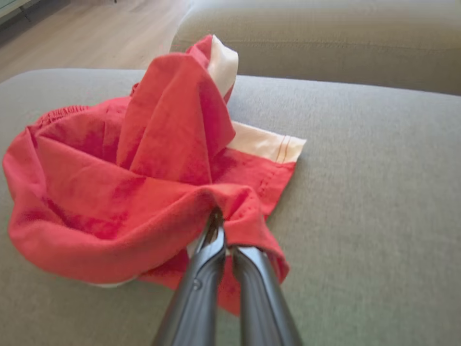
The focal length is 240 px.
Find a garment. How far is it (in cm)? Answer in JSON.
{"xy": [109, 182], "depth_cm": 16.0}
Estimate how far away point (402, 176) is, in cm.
17.4
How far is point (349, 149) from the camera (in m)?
0.195
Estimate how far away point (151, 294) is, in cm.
14.7
